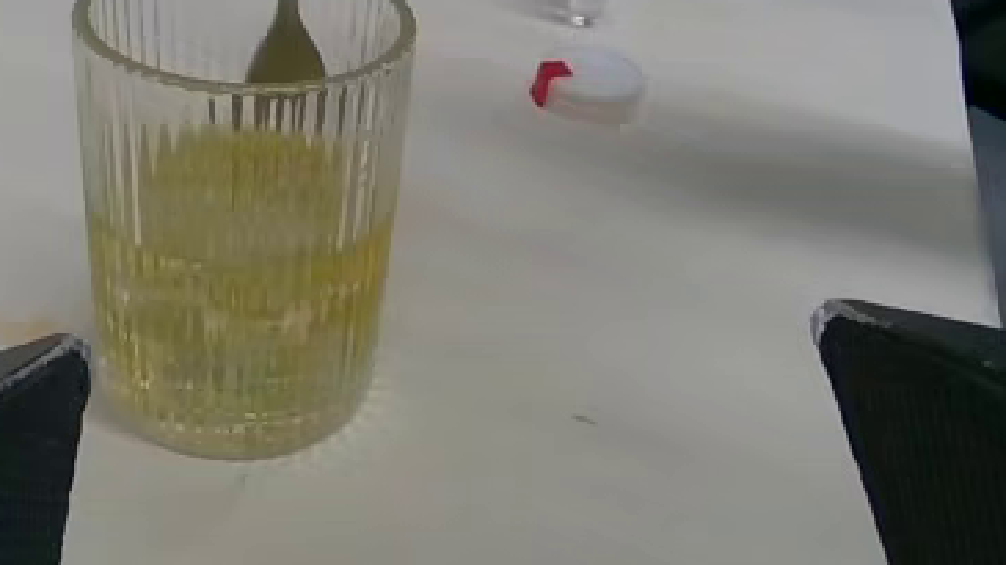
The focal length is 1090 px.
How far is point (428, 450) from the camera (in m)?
0.258
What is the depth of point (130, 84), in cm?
20.6
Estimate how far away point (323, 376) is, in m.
0.238
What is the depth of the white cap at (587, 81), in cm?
38.8
